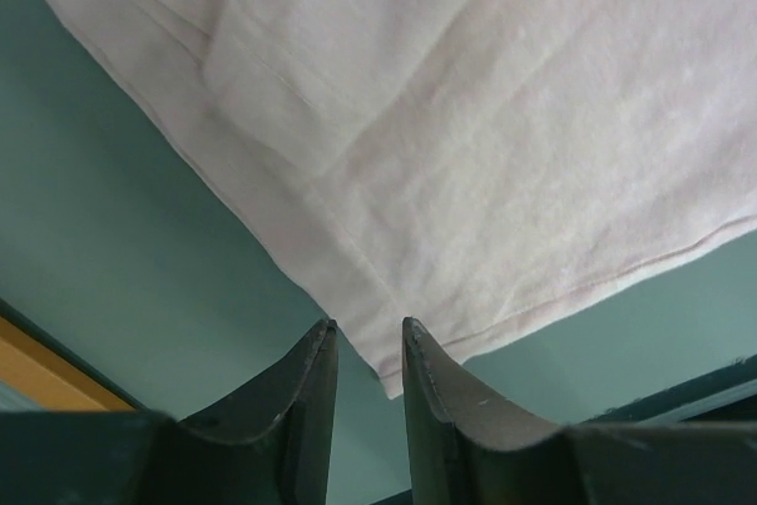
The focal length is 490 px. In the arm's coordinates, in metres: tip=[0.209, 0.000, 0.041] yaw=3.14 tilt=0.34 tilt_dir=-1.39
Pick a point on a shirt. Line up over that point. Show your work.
Shirt: at (484, 156)
Going straight down, the gripper lands at: (374, 280)
Offset right in the picture ≈ 0.034 m
Offset up in the picture ≈ 0.046 m
Picture right, in the arm's axes = (cos(yaw), sin(yaw)) = (cos(3.14), sin(3.14)) = (-1.000, 0.002)
Picture up, in the arm's axes = (-sin(yaw), cos(yaw)) = (-0.002, -1.000)
Move = offset right * picture right + offset up * picture up = 0.034 * (-1.000, 0.002) + 0.046 * (-0.002, -1.000) = (-0.034, -0.046) m
Goal = tip + move = (0.209, 0.000) + (-0.034, -0.046) = (0.175, -0.046) m
Length of the move = sqrt((-0.034)^2 + (-0.046)^2) = 0.057 m
Already lined up (within 0.02 m)? 0.057 >= 0.02, so no
